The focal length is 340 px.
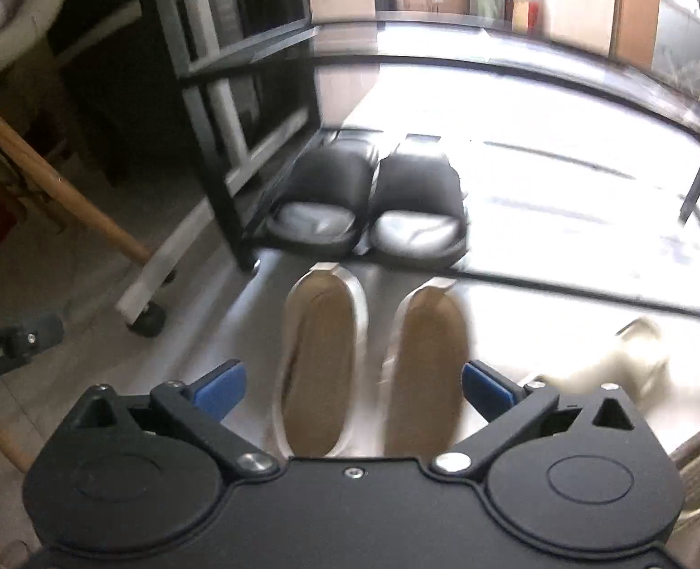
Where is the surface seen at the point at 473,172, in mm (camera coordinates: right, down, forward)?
(211, -194, 531)

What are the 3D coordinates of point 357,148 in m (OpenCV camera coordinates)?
(0.009, -0.166, 0.391)

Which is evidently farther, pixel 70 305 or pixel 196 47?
pixel 70 305

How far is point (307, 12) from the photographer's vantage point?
400mm

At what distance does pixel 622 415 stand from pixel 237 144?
50.4 centimetres

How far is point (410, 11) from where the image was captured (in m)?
1.809

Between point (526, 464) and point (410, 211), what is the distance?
1.058ft

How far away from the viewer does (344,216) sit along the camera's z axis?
36.4cm

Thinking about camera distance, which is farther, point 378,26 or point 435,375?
point 378,26

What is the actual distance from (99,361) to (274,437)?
0.281 m

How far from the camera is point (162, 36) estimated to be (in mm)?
193

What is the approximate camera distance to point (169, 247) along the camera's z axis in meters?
0.367

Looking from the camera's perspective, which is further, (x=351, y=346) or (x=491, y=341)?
(x=491, y=341)

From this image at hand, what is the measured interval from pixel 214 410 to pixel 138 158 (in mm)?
652

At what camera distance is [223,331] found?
1.239 feet

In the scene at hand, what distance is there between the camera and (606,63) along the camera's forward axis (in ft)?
1.014

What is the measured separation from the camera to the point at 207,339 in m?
0.372
